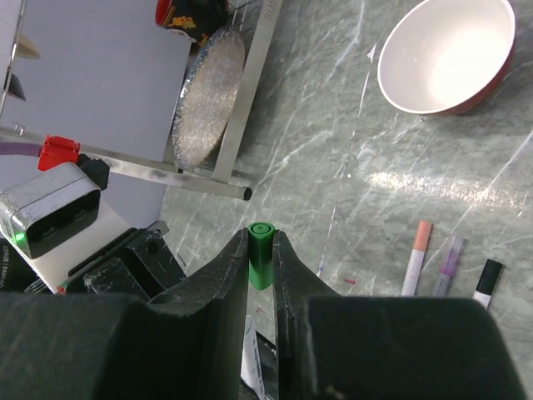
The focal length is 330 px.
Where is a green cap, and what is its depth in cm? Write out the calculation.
Pixel: (260, 231)
Endpoints: (261, 222), (261, 289)
Size in the image = 289 - 222 = 67 px
Real size ≈ 3.1 cm
Distance from the camera = focal length × real size / size in the image = 330 × 3.1 / 67 = 15.3 cm
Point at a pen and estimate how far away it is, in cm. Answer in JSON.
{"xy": [489, 277], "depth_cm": 28.4}
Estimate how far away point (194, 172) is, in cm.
59.6
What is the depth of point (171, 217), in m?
0.756
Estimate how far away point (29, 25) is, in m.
0.607
